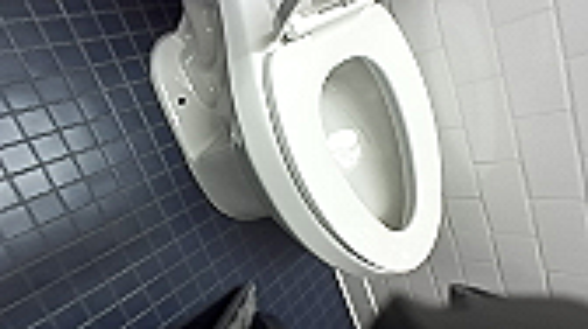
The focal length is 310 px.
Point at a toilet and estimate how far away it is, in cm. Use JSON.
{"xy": [285, 78], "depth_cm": 39.7}
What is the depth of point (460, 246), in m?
0.698
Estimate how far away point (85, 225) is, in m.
0.632
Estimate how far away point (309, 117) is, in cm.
41.6
